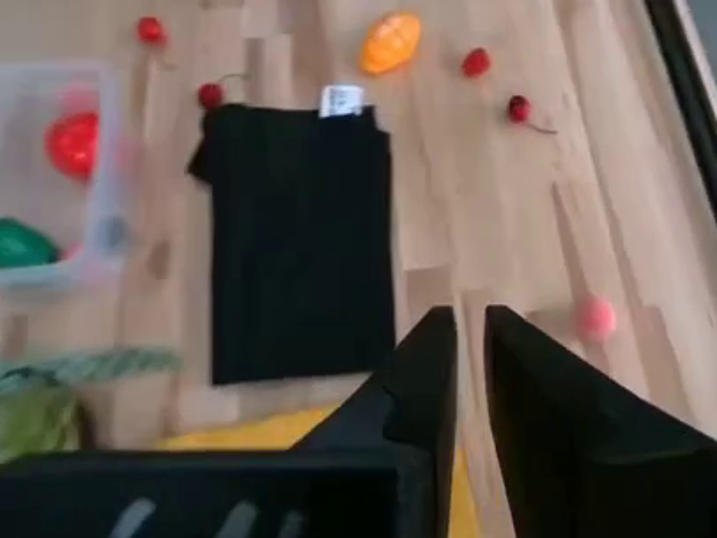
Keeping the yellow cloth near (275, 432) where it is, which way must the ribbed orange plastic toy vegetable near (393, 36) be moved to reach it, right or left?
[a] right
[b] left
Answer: [b] left
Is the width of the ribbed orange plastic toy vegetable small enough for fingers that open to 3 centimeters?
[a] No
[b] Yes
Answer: [a] No
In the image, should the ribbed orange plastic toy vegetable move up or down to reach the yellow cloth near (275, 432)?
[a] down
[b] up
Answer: [a] down
